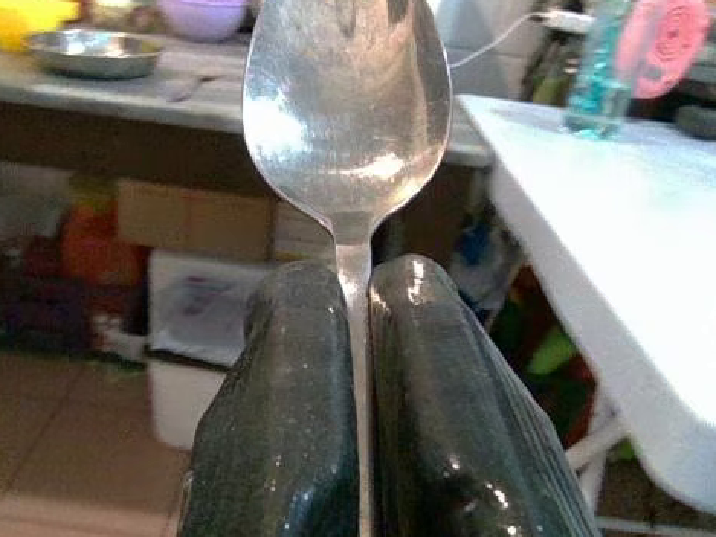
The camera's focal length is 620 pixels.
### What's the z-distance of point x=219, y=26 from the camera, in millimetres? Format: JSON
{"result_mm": 946}

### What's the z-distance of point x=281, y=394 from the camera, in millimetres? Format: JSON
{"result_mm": 62}

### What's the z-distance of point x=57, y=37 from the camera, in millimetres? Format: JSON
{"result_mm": 726}

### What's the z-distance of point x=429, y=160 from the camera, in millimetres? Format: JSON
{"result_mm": 119}

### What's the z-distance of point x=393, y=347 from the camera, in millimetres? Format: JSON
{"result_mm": 75}

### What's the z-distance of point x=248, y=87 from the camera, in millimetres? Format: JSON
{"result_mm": 122}

